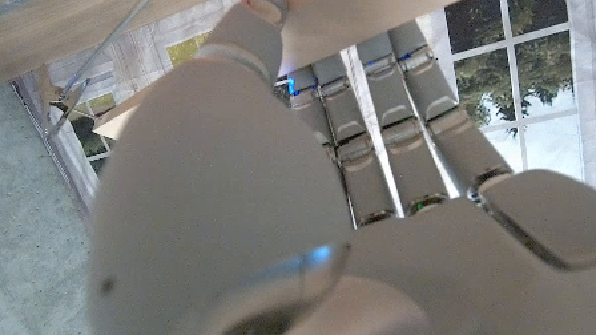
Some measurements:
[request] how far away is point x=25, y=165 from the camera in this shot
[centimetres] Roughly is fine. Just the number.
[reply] 85
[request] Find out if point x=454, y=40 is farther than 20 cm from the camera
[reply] Yes.
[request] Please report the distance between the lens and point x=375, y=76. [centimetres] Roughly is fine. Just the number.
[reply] 12
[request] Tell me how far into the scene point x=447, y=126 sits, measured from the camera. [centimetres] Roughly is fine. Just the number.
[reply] 10
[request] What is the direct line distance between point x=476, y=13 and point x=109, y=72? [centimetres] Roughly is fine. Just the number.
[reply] 76
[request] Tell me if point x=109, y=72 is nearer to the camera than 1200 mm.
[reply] Yes.
